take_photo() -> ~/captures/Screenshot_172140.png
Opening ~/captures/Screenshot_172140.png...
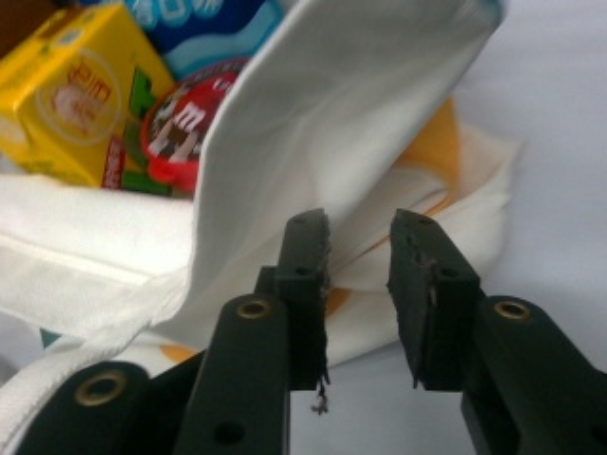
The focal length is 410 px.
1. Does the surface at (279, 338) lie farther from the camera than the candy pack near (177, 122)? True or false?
false
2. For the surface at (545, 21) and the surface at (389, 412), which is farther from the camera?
The surface at (545, 21) is the more distant one.
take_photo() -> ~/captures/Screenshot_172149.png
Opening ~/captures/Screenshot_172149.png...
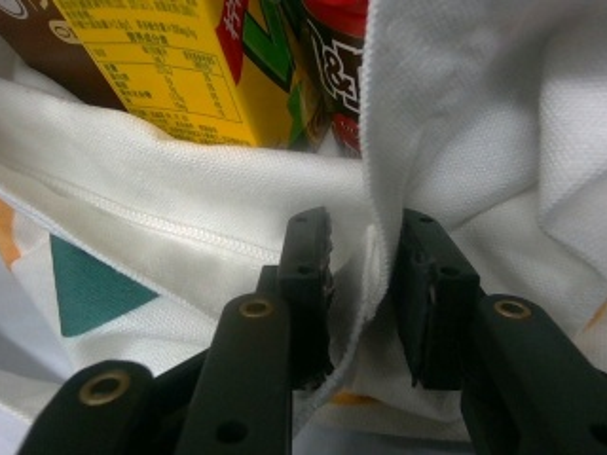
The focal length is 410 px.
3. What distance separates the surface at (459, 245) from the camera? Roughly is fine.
That's 4 inches.
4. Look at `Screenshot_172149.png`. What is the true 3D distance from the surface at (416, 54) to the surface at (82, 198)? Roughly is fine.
~4 inches
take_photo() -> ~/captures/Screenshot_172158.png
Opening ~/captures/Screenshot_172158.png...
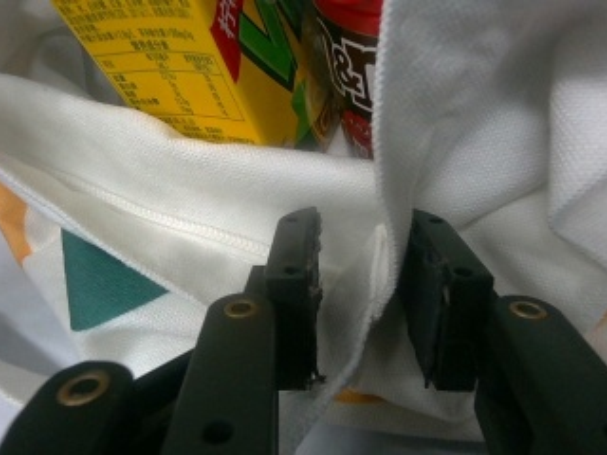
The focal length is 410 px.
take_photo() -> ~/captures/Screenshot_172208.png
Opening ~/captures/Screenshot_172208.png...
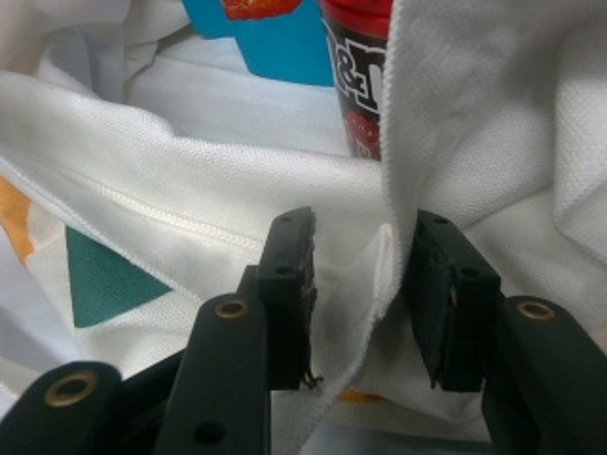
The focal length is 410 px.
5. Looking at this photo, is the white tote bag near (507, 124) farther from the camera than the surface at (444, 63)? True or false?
true
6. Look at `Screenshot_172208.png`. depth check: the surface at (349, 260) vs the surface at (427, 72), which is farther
That would be the surface at (349, 260).
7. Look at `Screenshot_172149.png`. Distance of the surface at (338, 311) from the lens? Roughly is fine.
It's roughly 4 inches from the lens.
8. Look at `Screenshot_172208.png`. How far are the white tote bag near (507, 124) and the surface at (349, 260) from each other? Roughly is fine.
I get 2 inches.
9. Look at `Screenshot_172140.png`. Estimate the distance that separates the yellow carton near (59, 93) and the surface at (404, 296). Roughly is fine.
approx 5 inches
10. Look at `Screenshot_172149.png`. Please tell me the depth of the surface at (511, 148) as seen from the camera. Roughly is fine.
4 inches, roughly.
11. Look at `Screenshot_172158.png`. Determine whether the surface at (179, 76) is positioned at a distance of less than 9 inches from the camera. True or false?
true
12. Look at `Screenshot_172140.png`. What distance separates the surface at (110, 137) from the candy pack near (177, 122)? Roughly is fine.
It comes to 1 inch.
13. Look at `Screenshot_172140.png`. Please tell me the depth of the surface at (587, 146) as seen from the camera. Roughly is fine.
I'd say 8 inches.
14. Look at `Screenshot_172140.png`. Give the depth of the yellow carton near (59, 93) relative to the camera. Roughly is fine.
The camera is 6 inches from the yellow carton near (59, 93).
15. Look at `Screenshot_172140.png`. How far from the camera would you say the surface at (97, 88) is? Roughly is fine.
6 inches.
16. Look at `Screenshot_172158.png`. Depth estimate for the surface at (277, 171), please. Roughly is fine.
4 inches from the camera.
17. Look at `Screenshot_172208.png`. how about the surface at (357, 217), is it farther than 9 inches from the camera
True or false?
false
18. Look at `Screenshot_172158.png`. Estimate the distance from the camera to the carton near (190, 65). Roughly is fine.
I'd estimate 4 inches.
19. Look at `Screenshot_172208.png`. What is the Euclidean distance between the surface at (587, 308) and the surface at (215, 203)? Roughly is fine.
Just about 4 inches.
